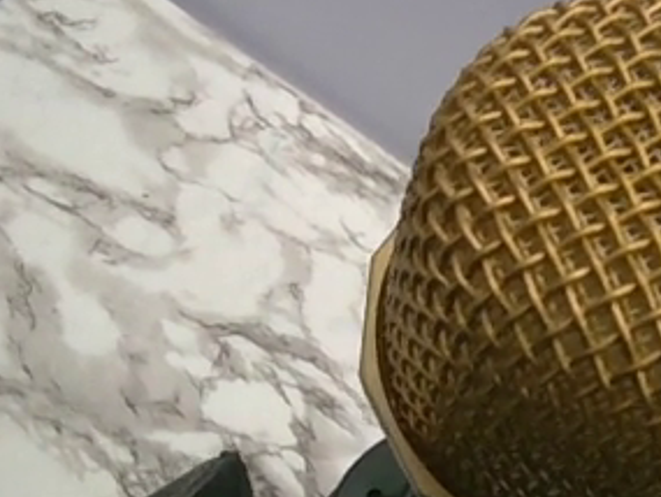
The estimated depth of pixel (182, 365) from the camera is 55 centimetres.
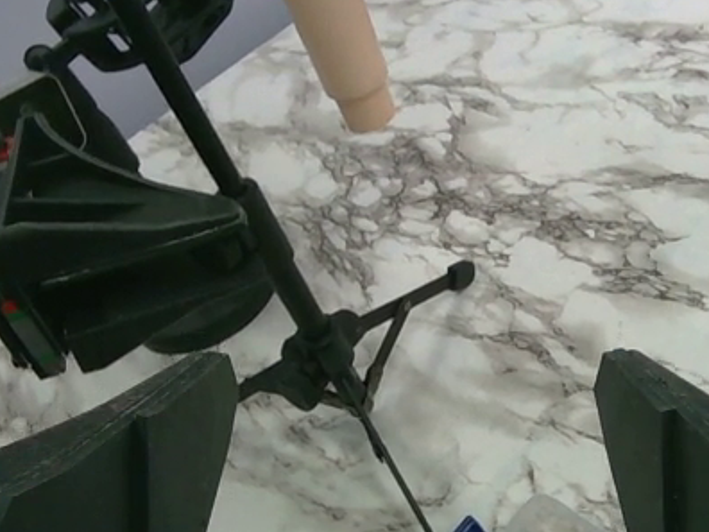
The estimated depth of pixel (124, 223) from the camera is 27 centimetres.
